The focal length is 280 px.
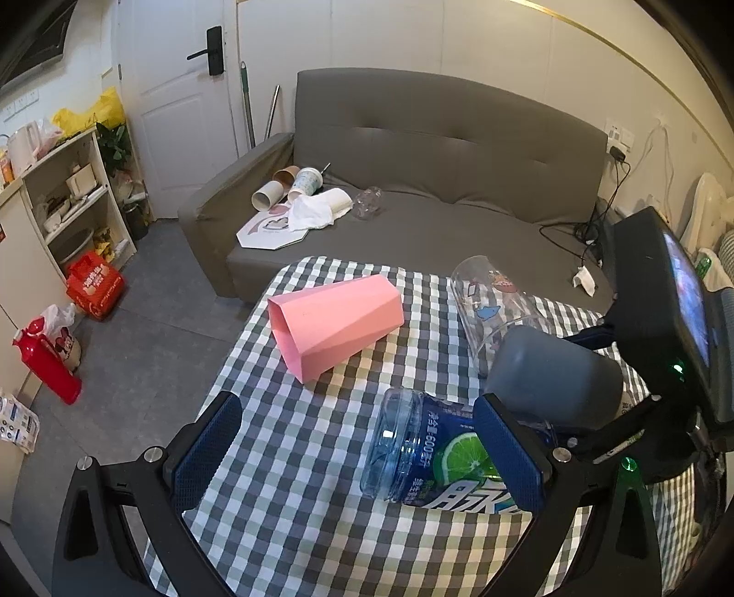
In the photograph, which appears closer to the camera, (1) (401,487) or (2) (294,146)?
(1) (401,487)

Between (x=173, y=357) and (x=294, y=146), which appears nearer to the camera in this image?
(x=173, y=357)

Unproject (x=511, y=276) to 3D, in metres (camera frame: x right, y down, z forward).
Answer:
(0.390, -0.098, 0.632)

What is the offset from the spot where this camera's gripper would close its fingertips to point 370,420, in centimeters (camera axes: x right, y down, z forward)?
(1.1, 4.4, 7.0)

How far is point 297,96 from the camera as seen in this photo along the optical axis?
2.537 feet

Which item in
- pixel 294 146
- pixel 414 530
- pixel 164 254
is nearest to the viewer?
pixel 414 530

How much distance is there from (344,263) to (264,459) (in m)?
0.223

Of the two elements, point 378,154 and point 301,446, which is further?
point 378,154

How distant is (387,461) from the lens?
12.7 centimetres

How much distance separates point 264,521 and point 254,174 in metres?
0.894

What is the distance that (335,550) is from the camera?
0.135m

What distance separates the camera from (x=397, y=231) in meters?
0.739

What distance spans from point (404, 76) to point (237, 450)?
1.027m

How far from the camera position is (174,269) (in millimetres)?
1142

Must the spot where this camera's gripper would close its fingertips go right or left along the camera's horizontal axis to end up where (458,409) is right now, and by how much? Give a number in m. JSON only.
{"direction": "right", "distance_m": 0.055}

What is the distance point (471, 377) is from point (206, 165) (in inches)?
59.17

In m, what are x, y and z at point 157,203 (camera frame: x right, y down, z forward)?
(-1.281, -0.719, 1.381)

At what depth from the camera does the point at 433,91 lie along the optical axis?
674 mm

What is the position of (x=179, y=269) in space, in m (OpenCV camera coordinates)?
(-0.837, -0.216, 1.137)

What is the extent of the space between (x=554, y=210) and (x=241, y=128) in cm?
132.1

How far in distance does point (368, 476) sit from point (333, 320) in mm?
105

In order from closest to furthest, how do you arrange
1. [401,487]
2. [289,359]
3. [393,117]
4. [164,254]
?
[401,487] < [289,359] < [393,117] < [164,254]

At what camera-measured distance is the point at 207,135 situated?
1017mm

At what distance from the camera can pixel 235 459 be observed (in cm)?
17.4

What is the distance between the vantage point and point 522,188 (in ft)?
2.563

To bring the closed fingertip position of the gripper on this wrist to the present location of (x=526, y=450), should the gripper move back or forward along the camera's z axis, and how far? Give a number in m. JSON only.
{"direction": "back", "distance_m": 0.063}

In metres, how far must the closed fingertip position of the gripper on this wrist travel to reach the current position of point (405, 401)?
0.032
